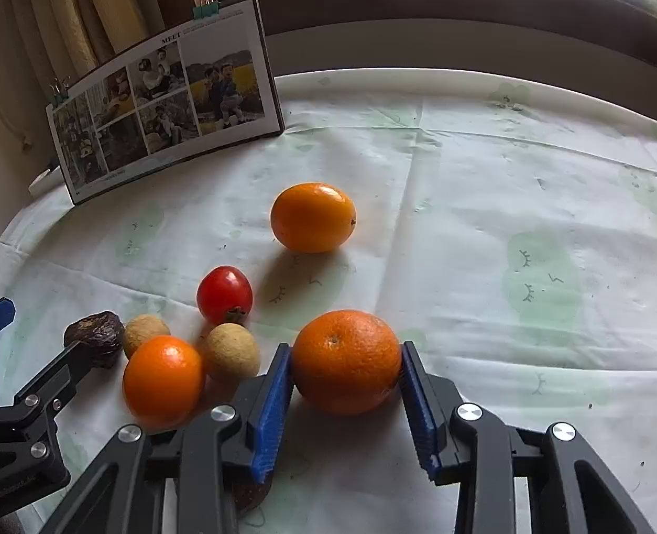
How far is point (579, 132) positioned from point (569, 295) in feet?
0.659

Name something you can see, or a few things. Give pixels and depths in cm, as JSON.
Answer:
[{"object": "tangerine", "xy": [347, 361], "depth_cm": 9.9}]

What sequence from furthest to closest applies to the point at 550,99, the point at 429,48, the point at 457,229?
1. the point at 429,48
2. the point at 550,99
3. the point at 457,229

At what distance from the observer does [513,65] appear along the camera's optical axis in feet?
1.409

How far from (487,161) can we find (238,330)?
0.641 feet

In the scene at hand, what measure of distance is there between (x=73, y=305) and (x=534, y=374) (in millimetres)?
297

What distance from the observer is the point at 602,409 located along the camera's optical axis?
0.087m

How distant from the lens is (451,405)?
0.080 metres

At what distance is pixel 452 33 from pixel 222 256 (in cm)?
56.0

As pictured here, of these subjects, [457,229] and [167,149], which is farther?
[167,149]

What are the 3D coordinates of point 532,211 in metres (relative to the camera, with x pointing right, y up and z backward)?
(0.122, 0.034, -0.164)

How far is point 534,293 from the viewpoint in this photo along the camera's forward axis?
131 millimetres

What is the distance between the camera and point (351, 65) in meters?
0.543

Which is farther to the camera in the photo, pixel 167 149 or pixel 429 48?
pixel 429 48

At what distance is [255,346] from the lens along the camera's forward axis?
0.130 meters

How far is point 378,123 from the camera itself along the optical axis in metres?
0.259

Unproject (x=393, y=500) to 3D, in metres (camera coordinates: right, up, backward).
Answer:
(0.022, -0.083, -0.091)

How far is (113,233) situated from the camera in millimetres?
242
